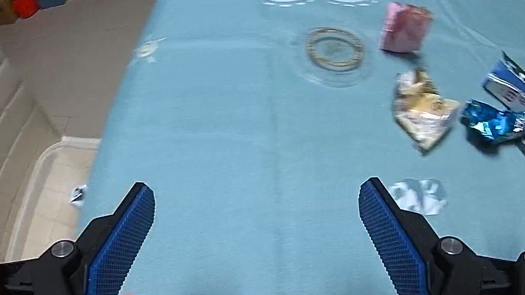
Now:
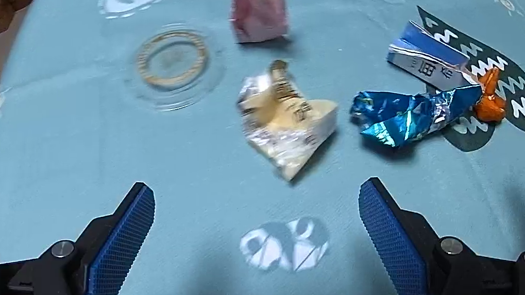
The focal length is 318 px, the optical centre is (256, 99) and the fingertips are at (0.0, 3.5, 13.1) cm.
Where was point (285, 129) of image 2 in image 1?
[425, 114]
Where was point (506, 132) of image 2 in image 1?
out of view
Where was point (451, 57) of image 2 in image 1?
out of view
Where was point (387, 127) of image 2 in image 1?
[489, 125]
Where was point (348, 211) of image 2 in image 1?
[457, 181]
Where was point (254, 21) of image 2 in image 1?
[403, 35]
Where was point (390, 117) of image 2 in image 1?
[490, 119]
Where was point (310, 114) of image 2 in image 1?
[445, 106]
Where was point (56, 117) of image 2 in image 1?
[224, 73]
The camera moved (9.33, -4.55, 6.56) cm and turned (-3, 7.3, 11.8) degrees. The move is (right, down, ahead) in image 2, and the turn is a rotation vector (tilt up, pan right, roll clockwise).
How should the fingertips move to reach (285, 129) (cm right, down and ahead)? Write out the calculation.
In image 1: (425, 114)
Lens distortion: too large to triangulate
Depth by eye ~ 19.3 cm
Right of the camera = (x - centre x) * depth / focal length = (285 - 256) * 19.3 / 318 = 1.8 cm
Down from the camera = (y - centre y) * depth / focal length = (129 - 99) * 19.3 / 318 = 1.8 cm
From the fingertips = (right, down, depth) - fingertips = (1.8, 1.8, 19.3) - (0.0, 3.5, 13.1) = (1.8, -1.7, 6.2) cm
Would closing now pinch that exact spot? no
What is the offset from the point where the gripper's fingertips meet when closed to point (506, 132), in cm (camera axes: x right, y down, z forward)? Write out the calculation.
In image 1: out of view, so can't triangulate
Depth by eye ~ 20.2 cm
Right of the camera ~ 20.7 cm
Down from the camera ~ 2.7 cm
From the fingertips = (right, down, depth) - fingertips = (20.7, 2.7, 20.2) - (0.0, 3.5, 13.1) = (20.7, -0.8, 7.1) cm
Would closing now pinch that exact spot? no
